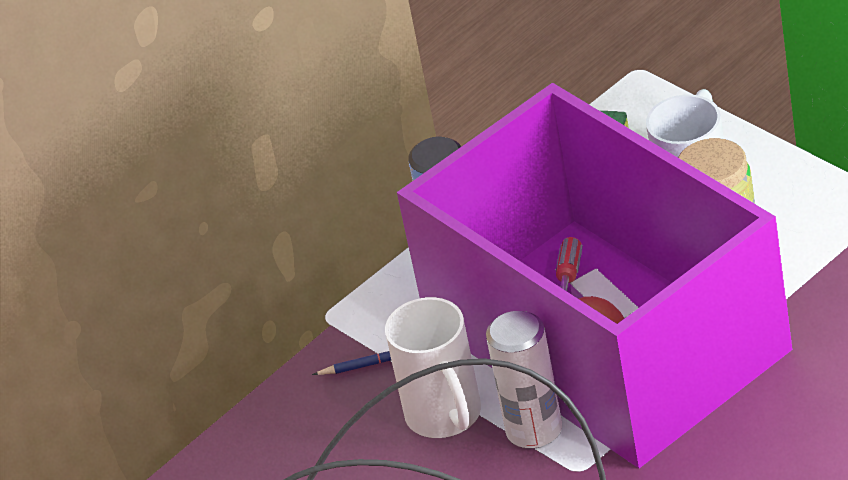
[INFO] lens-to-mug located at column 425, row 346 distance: 3.37 m
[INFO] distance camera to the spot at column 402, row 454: 3.34 m
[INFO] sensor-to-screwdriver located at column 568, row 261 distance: 3.44 m
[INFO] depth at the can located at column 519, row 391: 3.26 m
